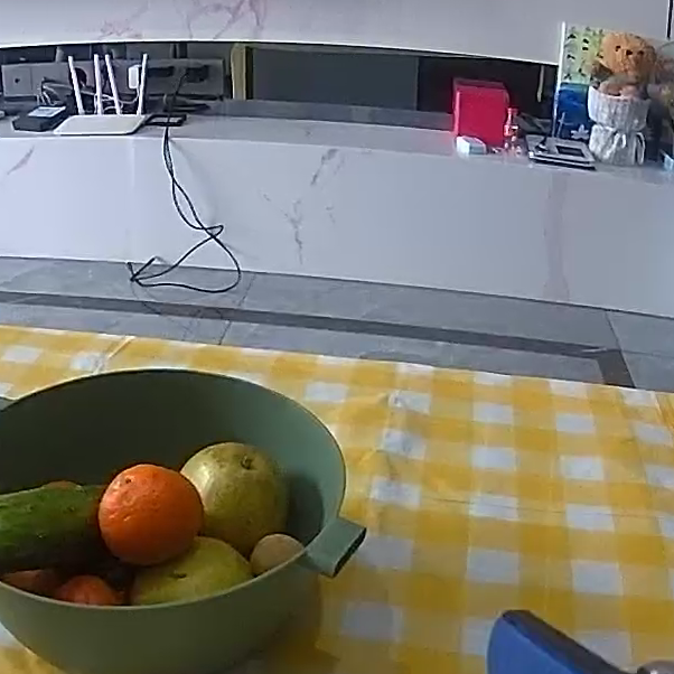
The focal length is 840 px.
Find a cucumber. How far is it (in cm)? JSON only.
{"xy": [44, 527], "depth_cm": 34.9}
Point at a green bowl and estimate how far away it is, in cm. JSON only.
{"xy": [81, 431], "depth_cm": 46.5}
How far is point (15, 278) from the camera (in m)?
1.846
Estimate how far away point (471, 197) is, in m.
1.638
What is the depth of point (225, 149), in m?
1.711
